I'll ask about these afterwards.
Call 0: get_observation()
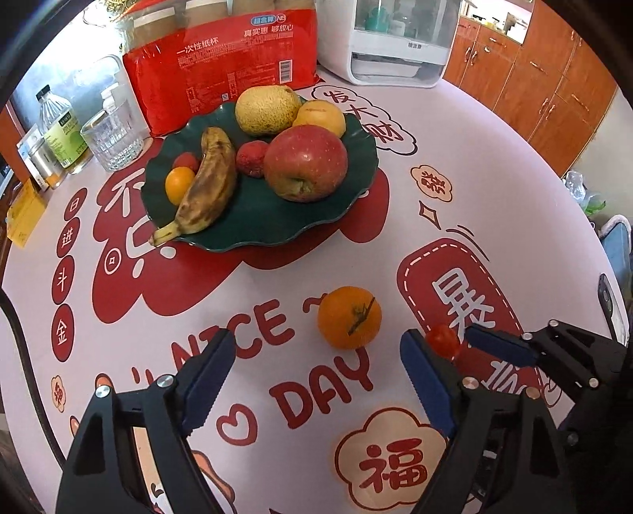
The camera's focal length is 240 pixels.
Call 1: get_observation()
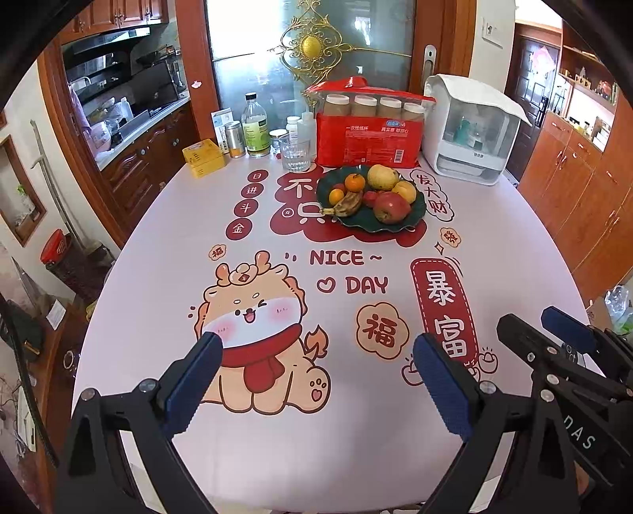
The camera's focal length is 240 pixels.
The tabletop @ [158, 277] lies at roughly 0.401 m from the camera.
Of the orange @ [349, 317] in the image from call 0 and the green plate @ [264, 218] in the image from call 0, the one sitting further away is the green plate.
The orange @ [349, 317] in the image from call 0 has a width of 0.039 m.
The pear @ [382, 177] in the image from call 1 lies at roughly 0.483 m from the camera.
